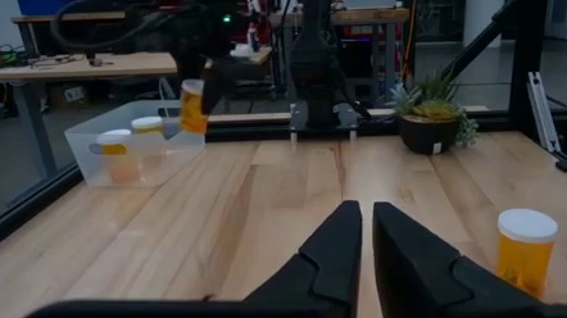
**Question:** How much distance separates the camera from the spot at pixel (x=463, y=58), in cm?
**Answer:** Approximately 70.7 cm.

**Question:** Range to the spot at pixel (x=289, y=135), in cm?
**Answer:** Looks like 76.9 cm.

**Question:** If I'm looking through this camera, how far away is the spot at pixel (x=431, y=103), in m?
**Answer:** Approximately 0.626 m.

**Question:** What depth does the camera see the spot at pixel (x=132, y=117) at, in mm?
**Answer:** The spot at pixel (x=132, y=117) sits about 751 mm away.

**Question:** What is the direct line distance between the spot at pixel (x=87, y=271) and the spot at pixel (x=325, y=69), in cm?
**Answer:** Estimated: 45.3 cm.

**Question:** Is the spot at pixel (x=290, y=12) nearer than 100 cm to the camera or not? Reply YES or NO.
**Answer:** NO

